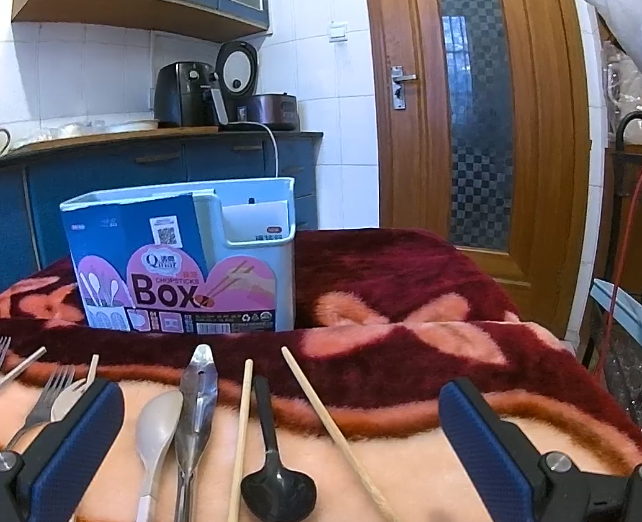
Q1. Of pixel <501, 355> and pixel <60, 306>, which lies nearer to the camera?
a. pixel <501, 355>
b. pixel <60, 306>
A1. a. pixel <501, 355>

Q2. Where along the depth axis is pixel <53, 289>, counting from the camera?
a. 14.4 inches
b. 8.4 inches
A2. a. 14.4 inches

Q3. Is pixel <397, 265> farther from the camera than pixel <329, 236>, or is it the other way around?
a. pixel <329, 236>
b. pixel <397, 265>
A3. a. pixel <329, 236>

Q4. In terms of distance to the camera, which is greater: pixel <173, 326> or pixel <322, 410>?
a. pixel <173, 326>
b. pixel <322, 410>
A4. a. pixel <173, 326>

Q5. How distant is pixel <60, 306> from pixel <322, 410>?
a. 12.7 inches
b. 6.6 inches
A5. a. 12.7 inches

